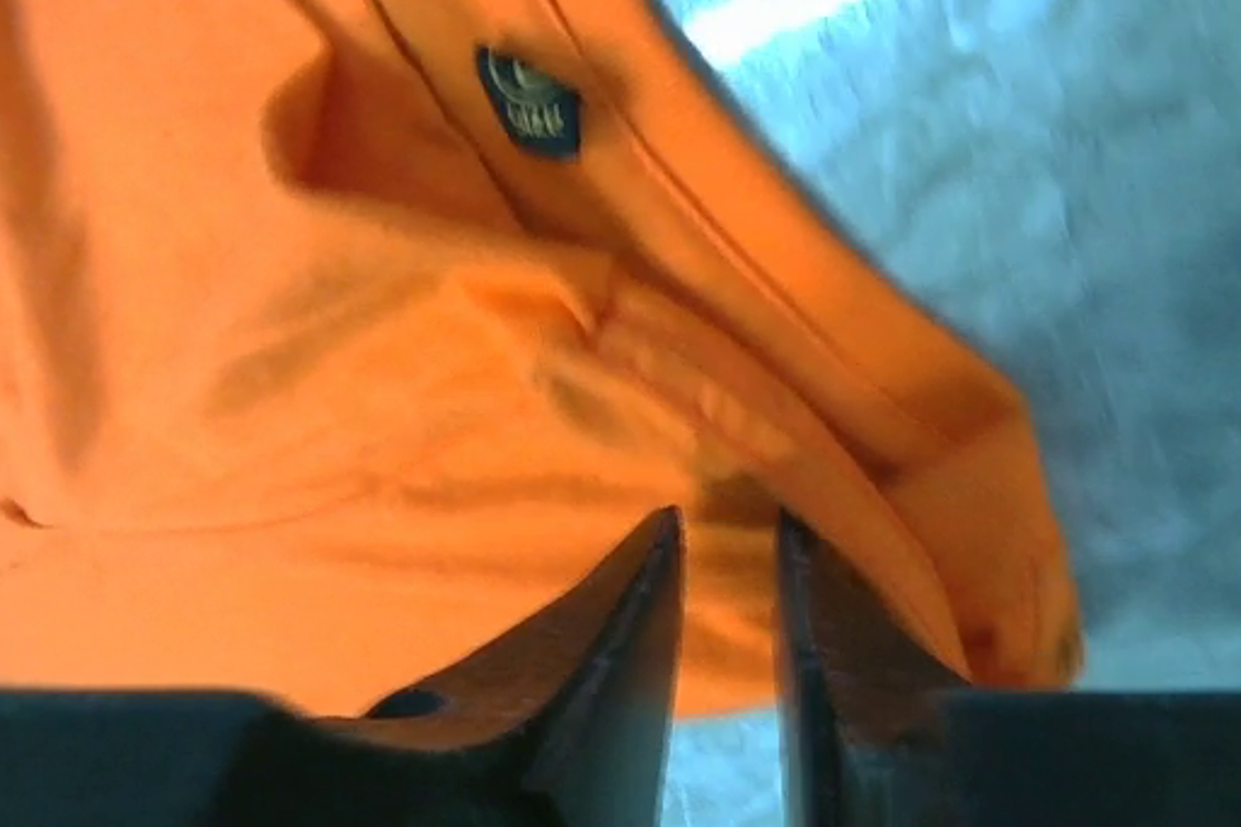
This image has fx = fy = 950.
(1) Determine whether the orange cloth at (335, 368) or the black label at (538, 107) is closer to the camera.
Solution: black label
